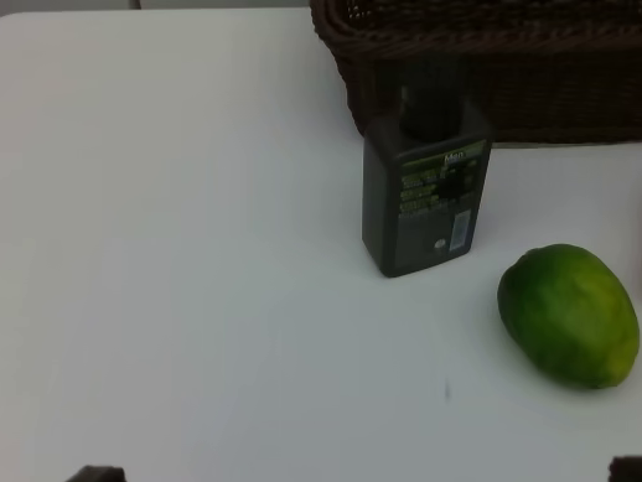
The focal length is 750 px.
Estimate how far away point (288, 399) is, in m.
0.355
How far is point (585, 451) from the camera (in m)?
0.335
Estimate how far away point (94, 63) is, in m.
0.538
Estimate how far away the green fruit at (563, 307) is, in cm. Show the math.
Actual span: about 7.1 cm
Edge pixels: (519, 259), (627, 376)
Apparent span = sqrt((627 - 519)^2 + (376 - 259)^2) = 159 px
Depth = focal length * actual span / apparent span = 750 * 7.1 / 159 = 33.5 cm
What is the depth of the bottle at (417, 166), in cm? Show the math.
Actual span: about 5.6 cm
Edge pixels: (365, 165), (486, 168)
Apparent span = sqrt((486 - 365)^2 + (168 - 165)^2) = 121 px
Depth = focal length * actual span / apparent span = 750 * 5.6 / 121 = 34.7 cm
